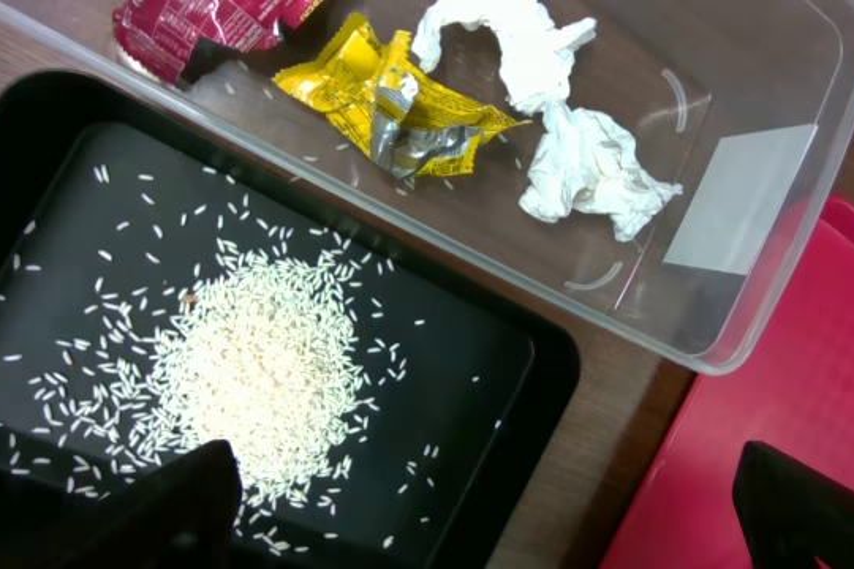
vertical TCP jog to the yellow wrapper at column 351, row 84 in wrist frame ... Up by 5 cm
L/R offset from the gripper to the black tray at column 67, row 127 ... Left by 18 cm
required lateral move for the red wrapper at column 162, row 26 ... Left
vertical aim offset for the red wrapper at column 162, row 26, gripper frame ... Up by 8 cm
